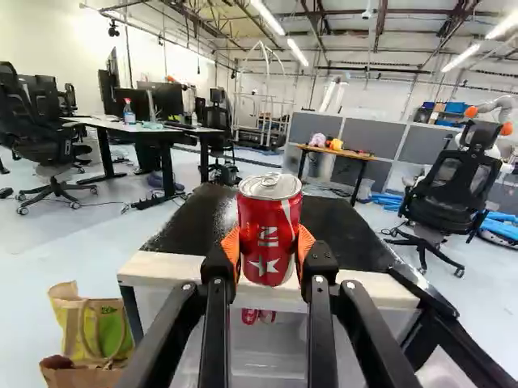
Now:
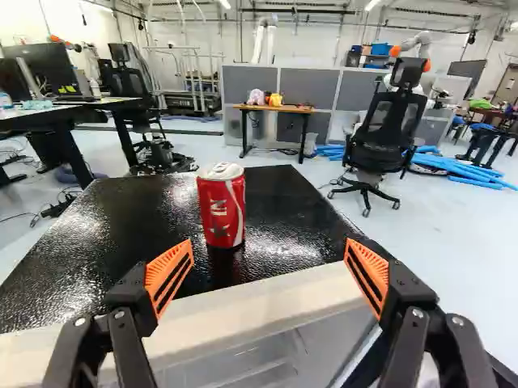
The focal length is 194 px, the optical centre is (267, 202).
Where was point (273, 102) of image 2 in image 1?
[334, 146]
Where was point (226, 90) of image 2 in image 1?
[291, 131]
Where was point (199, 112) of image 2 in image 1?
[263, 146]
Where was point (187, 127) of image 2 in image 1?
[251, 157]
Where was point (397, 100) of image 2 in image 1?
[467, 160]
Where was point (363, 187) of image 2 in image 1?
[421, 243]
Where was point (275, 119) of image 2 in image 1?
[333, 161]
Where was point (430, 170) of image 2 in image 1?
[507, 241]
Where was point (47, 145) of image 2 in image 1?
[147, 155]
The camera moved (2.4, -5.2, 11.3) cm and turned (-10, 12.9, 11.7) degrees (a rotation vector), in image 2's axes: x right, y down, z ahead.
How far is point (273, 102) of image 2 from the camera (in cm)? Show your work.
Same point in image 1: (334, 146)
Lens distortion: small
Without the rotation = (334, 146) rotated by (10, -12.9, -11.7) degrees = (275, 102)
Shift in x = 275 - 273 = 2 px, too small to triangulate
Depth ≈ 256.1 cm
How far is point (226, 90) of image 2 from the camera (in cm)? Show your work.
Same point in image 1: (291, 131)
Lens distortion: small
Without the rotation = (291, 131) rotated by (10, -12.9, -11.7) degrees = (227, 90)
Shift in x = 227 - 226 = 1 px, too small to triangulate
Depth ≈ 288.0 cm
